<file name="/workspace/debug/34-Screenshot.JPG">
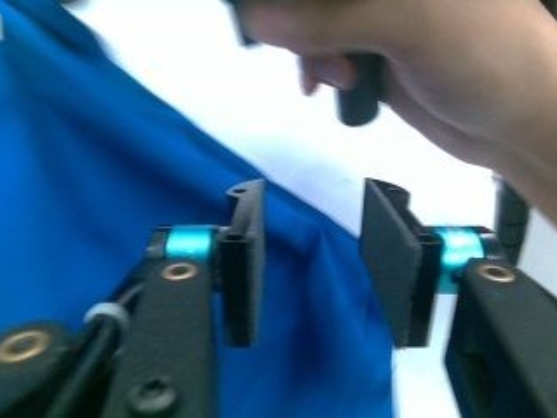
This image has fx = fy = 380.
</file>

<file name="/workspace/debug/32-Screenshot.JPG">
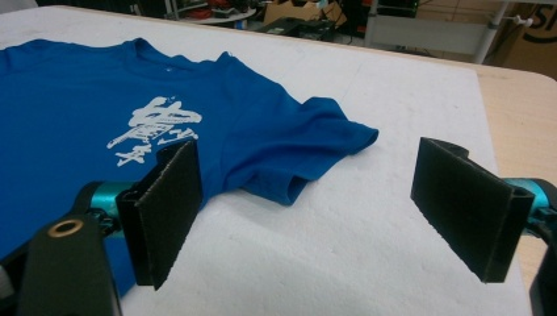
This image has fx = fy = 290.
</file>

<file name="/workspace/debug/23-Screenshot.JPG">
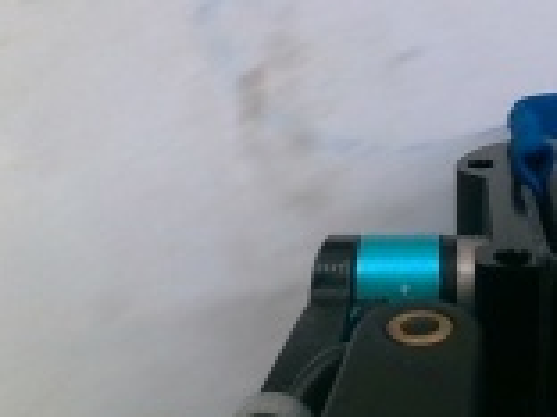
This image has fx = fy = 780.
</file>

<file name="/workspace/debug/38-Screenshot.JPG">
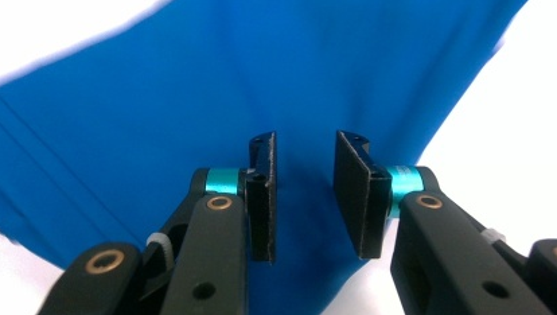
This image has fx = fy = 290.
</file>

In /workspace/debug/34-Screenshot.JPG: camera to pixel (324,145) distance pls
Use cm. about 23.5 cm
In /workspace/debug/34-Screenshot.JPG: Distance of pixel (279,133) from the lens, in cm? about 22.2 cm
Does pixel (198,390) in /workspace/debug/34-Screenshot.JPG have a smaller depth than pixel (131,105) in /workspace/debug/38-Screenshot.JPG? yes
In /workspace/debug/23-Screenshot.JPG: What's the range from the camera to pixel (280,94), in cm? about 13.0 cm
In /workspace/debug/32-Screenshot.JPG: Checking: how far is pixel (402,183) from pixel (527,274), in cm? about 7.4 cm
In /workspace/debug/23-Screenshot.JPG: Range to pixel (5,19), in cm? about 14.5 cm
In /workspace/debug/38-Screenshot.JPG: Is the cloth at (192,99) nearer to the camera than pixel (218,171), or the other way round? pixel (218,171)
